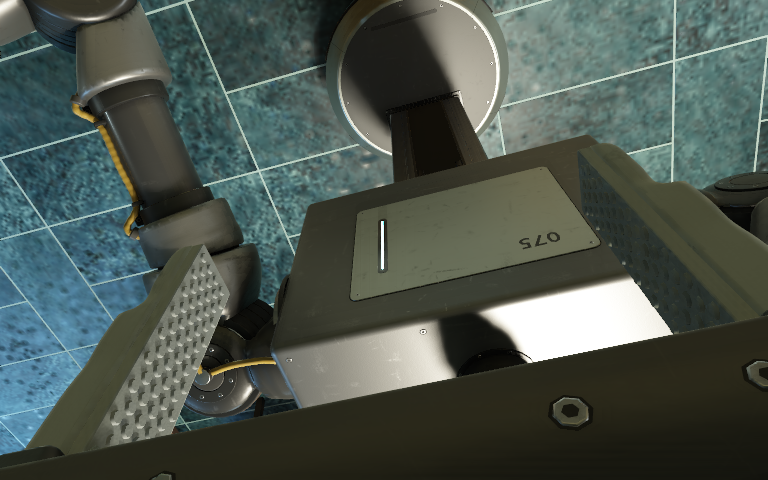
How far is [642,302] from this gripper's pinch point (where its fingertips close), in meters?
0.316

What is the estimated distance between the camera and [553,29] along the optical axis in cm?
166.9

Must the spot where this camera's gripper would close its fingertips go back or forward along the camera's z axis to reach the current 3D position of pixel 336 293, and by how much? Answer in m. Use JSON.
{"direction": "forward", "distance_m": 0.306}

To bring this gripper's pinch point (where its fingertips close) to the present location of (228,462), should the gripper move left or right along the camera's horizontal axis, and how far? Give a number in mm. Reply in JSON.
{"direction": "left", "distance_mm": 21}

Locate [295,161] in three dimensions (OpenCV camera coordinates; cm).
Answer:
(-32.9, -29.2, 189.9)

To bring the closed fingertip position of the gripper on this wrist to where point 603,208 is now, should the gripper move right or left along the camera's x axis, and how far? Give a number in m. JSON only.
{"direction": "right", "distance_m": 0.054}

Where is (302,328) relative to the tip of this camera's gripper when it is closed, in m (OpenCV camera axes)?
(-0.070, 0.078, 0.276)

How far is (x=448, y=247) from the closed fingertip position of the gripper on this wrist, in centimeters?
32.3

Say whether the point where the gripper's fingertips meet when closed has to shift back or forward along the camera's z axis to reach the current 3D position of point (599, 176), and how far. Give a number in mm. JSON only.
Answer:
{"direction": "back", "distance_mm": 26}

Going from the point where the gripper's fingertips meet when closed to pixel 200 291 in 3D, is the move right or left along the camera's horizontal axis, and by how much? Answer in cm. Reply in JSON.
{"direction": "left", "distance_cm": 5.4}

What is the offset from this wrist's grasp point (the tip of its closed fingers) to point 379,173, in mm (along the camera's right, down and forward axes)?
(-19, -246, 1771)

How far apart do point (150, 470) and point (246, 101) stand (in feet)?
6.059

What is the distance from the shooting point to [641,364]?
0.060 meters

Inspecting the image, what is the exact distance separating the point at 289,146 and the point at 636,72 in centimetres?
123.3

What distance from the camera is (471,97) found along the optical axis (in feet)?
5.006

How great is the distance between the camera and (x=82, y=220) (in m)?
2.018

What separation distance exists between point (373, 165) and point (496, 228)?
1.463 meters

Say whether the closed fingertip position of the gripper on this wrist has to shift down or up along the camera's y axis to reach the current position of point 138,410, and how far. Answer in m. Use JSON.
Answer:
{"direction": "down", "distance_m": 0.040}

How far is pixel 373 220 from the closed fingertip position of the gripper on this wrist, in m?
0.404

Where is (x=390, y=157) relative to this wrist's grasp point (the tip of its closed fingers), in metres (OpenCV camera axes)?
(0.019, -0.262, 1.497)
